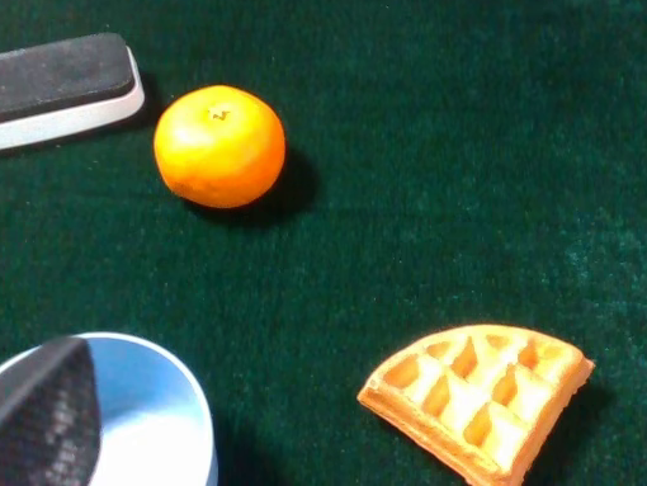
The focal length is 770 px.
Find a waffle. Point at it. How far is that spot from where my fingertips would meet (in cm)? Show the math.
Where the fingertips would meet: at (389, 375), depth ≈ 12.0 cm
Waffle: at (478, 394), depth ≈ 36.2 cm
Forward = object depth - fingertip depth = 36.2 - 12.0 = 24.2 cm
Right of the fingertips ≈ 4.7 cm
Down from the fingertips ≈ 6.9 cm
Straight-line distance = √(forward² + right² + down²) = √(24.2² + 4.7² + 6.9²) = 25.6 cm
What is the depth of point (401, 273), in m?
0.441
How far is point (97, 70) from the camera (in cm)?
49.8
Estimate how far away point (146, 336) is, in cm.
41.3
